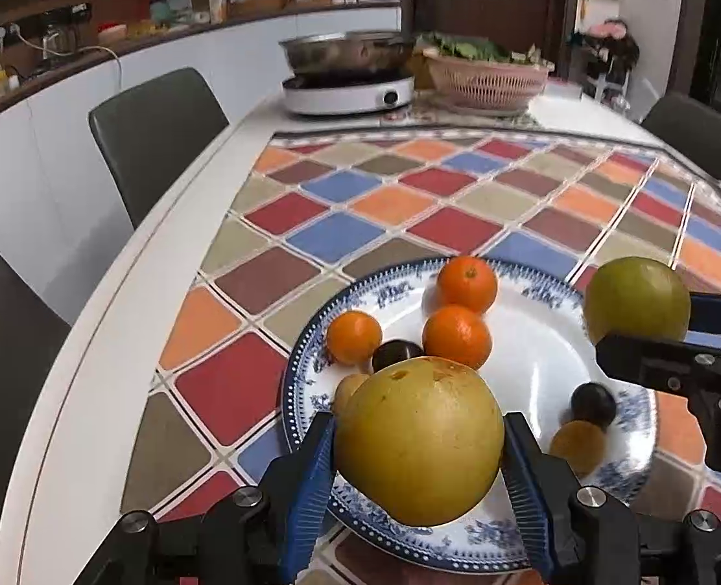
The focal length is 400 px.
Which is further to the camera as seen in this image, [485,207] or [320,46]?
[320,46]

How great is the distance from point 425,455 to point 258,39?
6.359 feet

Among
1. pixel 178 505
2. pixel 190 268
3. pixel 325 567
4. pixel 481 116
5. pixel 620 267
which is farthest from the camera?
pixel 481 116

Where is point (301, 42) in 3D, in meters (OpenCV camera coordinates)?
(-0.117, -0.437, 0.596)

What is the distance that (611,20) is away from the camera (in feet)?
4.891

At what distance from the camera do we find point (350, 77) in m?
0.622

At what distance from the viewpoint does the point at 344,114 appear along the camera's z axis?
0.675 m

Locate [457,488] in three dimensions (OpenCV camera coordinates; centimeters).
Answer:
(2.2, 4.8, 8.6)

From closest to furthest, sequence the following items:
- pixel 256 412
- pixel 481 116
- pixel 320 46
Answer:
pixel 256 412
pixel 320 46
pixel 481 116

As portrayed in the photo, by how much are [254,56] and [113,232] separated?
3.622ft

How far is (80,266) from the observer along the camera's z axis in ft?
2.745

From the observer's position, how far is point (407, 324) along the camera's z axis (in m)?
0.257

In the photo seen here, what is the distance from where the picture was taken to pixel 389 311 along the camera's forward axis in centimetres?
26.5

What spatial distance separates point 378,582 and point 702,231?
497 millimetres

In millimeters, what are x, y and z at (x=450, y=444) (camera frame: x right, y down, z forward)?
(21, 36, 88)

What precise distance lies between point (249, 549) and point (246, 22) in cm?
197.3

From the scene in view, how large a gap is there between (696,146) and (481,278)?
734 millimetres

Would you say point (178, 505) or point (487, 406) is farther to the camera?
point (178, 505)

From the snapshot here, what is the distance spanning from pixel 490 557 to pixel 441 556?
0.021 metres

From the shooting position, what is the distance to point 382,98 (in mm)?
615

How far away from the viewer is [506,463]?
9.6cm

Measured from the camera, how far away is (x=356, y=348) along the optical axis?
0.217 metres
